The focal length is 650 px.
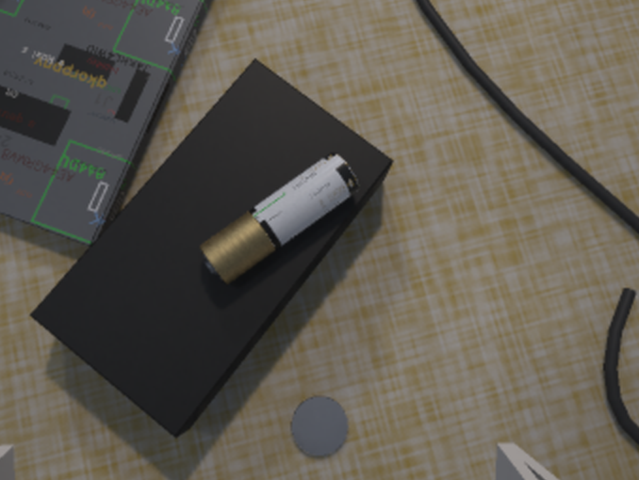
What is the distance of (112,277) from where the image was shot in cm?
19.8

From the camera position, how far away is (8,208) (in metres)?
0.218

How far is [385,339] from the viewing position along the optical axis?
22.4 centimetres

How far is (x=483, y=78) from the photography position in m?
0.238

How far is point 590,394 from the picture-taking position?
223mm

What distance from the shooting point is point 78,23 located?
0.231m

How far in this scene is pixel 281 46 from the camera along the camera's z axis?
24.2cm

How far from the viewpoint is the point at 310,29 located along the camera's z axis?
244 millimetres

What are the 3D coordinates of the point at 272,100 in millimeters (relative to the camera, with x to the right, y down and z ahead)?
(-15, -46, 210)

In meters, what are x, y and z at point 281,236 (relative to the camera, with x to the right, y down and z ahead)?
(-0.011, -0.001, 0.191)

